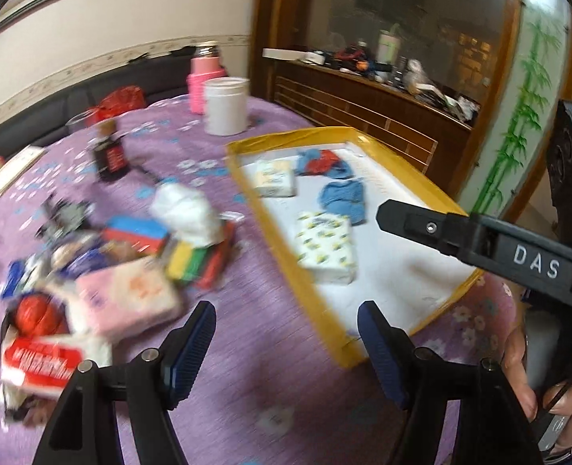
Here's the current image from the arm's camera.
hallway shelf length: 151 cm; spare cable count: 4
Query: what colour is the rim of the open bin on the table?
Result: yellow
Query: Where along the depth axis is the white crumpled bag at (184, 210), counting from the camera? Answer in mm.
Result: 188 mm
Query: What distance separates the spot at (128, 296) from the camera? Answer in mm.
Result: 154 mm
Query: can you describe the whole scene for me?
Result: a table covered in a purple patterned cloth has a messy pile of packets and small items on the left and an open white bin with a yellow rim on the right. black gripper fingers reach in from the bottom and a black cylindrical device with a hand near it comes in from the right. behind the table there's a dark seat, a wooden counter with clutter on it and a green bamboo design on the wall.
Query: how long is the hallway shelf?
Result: 151 cm
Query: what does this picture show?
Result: a table with a purple patterned cloth, a pile of mixed items on the left and a yellow-rimmed white bin holding a few things on the right, with black gripper fingers in front.
